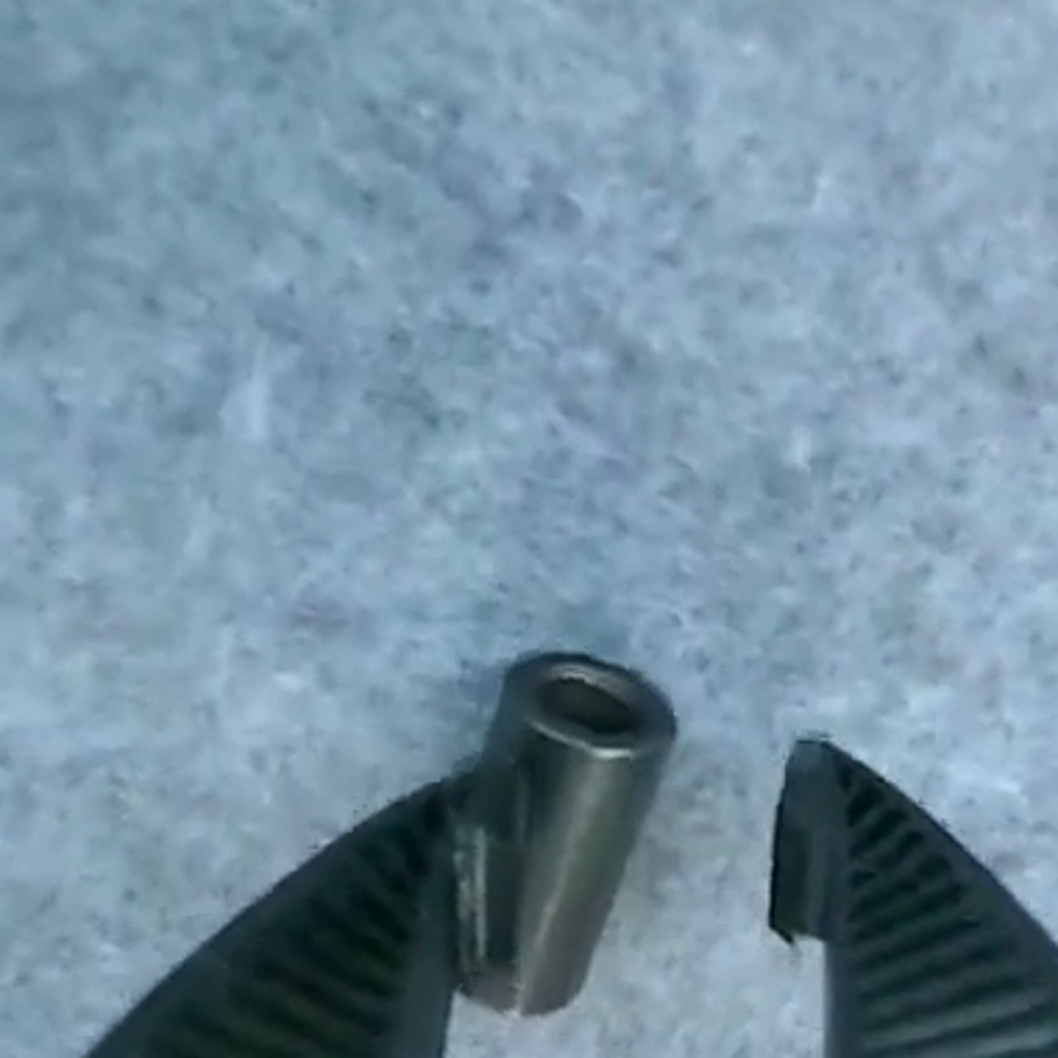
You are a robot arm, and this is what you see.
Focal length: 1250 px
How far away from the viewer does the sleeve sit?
Roughly 4.5in.
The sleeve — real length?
around 1.3in
